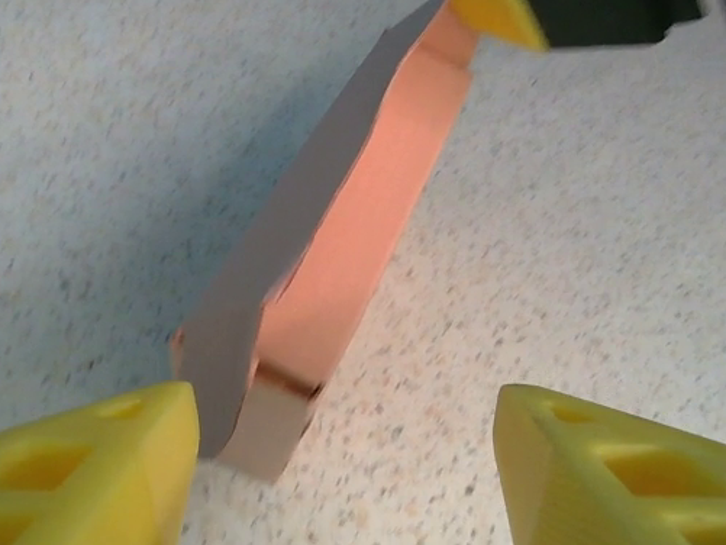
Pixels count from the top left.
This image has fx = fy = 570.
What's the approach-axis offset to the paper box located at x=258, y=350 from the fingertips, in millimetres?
36 mm

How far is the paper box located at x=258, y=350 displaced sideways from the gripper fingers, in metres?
0.021 m left

